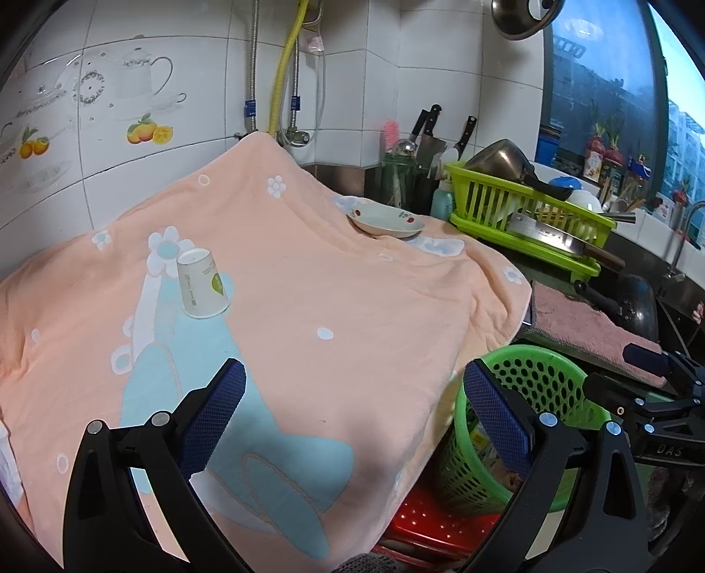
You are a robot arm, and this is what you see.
Would you say the point at x=422, y=273 sits under 99 cm away from the camera?
a: Yes
b: No
a: Yes

Determine the additional camera distance of the point at x=402, y=306 over the point at x=338, y=356.
a: 12 cm
b: 8 cm
b: 8 cm

Less than 17 cm from the camera: is that where the point at x=506, y=304 is?
a: No
b: Yes
a: No

From the camera, how far is the point at x=434, y=269?
a: 46 cm
b: 82 cm
a: 46 cm

Please determine how far apart the point at x=257, y=495 and the point at x=402, y=306 are.
a: 30 cm
b: 20 cm
a: 30 cm

Which object has the greater depth, the point at x=410, y=248 or the point at x=257, y=495?
a: the point at x=410, y=248
b: the point at x=257, y=495
a: the point at x=410, y=248

Roughly how far is the point at x=422, y=273 from the point at x=338, y=356 in the actual scene?
a: 23 cm
b: 143 cm
c: 42 cm
d: 77 cm
a: 23 cm

